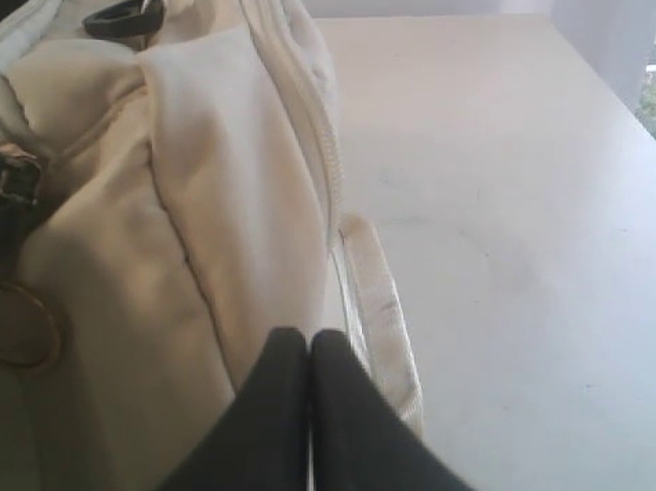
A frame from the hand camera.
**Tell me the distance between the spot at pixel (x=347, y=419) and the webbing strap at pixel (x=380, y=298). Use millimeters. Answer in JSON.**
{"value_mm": 278}

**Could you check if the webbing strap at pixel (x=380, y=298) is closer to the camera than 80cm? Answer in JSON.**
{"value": true}

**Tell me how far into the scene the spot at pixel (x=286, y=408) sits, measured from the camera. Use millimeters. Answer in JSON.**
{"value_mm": 90}

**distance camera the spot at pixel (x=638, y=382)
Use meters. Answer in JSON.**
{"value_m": 0.327}

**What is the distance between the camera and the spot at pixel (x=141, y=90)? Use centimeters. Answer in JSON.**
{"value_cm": 15.7}

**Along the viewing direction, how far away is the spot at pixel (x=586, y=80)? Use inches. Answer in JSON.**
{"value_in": 22.5}

